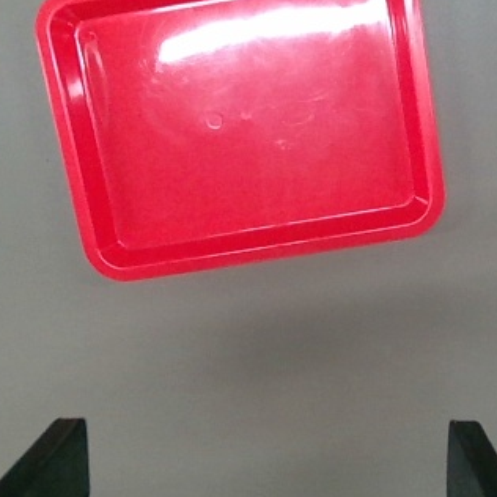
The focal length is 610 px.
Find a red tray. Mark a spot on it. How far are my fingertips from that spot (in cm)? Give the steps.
Where the fingertips would meet: at (270, 433), depth: about 16.4 cm
Red tray: at (242, 101), depth: about 56.1 cm
Forward = object depth - fingertip depth = 56.1 - 16.4 = 39.7 cm
Right of the fingertips: about -5.0 cm
Down from the fingertips: about -15.6 cm
Total distance = sqrt(forward^2 + right^2 + down^2) = sqrt(39.7^2 + (-5.0)^2 + (-15.6)^2) = 42.9 cm
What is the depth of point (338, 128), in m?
0.56
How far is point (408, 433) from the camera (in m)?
0.61
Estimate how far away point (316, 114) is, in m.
0.56
